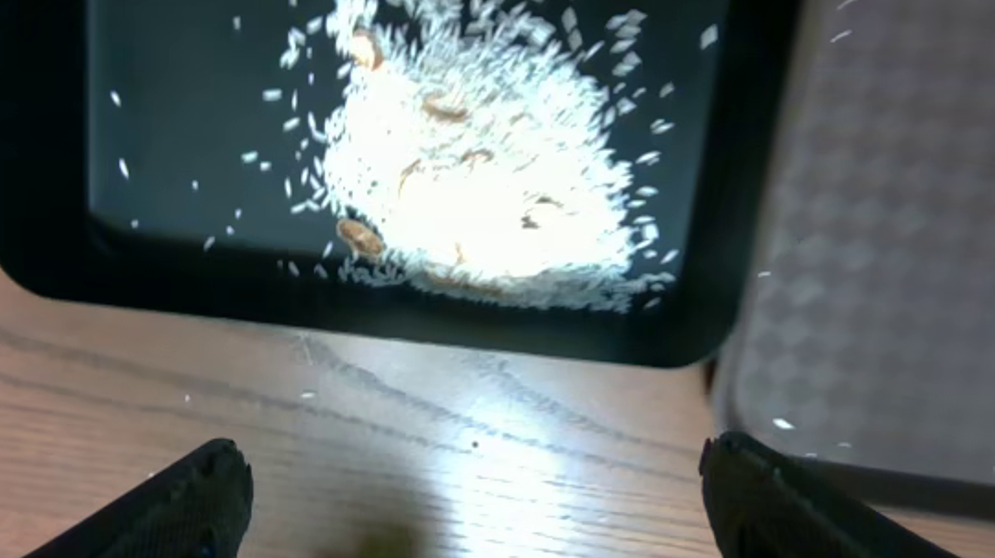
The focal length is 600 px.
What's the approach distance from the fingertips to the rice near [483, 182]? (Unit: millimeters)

154 millimeters

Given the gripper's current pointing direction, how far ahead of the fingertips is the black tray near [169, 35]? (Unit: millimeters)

178 millimeters

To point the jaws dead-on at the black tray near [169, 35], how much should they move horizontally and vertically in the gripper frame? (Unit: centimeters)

left by 11.8 centimeters, up by 4.7 centimeters

